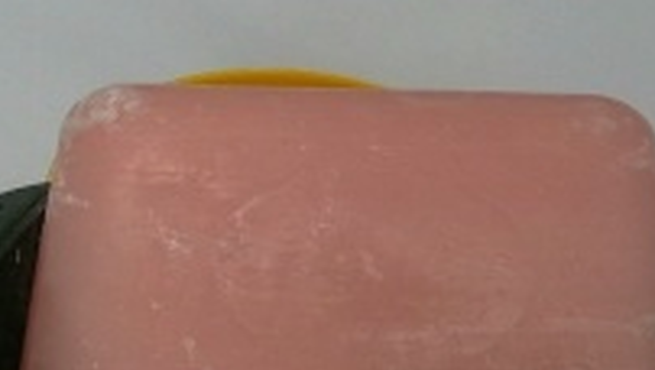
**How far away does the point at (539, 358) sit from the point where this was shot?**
The camera is 0.073 m from the point at (539, 358).

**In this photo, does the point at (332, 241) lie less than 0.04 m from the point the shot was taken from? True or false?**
false

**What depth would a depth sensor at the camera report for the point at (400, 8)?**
It's about 0.209 m away.

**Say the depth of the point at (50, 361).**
Maybe 0.071 m.

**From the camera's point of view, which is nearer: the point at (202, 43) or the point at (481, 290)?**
That would be the point at (481, 290).

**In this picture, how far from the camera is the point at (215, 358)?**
The point at (215, 358) sits about 0.071 m away.

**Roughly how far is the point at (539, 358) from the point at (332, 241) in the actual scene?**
Straight line: 0.025 m.

